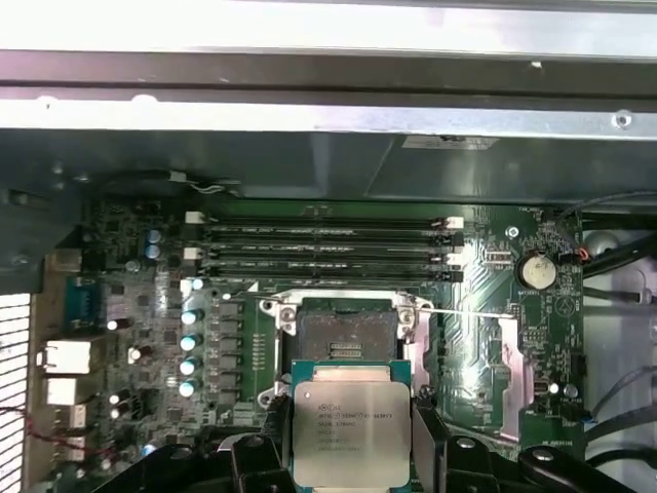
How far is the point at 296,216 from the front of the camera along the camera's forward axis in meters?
0.246

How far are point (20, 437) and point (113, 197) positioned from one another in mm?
135

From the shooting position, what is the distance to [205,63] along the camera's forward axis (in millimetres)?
95

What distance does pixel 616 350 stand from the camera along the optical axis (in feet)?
0.846

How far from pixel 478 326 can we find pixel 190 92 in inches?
8.26

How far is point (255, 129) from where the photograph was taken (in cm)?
9.7

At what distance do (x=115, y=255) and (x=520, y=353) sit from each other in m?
0.230

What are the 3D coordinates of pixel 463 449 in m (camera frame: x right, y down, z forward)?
(0.037, 0.053, 0.109)

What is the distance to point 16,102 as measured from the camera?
0.315 feet

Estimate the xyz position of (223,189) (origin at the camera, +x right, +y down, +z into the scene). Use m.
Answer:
(-0.059, -0.036, 0.231)

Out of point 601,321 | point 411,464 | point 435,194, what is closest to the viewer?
point 411,464

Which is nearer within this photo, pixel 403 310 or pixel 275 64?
pixel 275 64

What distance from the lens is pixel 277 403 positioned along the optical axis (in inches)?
5.85

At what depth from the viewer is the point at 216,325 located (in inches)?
9.54

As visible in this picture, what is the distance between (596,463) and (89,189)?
327mm

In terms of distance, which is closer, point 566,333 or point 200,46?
point 200,46

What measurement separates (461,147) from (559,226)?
14.2cm

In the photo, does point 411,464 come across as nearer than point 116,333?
Yes

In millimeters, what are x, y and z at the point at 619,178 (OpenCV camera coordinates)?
(133, -34, 183)

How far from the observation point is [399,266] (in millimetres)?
243

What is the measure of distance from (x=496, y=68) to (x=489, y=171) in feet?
0.279

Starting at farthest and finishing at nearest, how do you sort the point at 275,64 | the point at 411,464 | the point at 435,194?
the point at 435,194
the point at 411,464
the point at 275,64

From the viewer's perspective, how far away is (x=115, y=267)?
245 mm
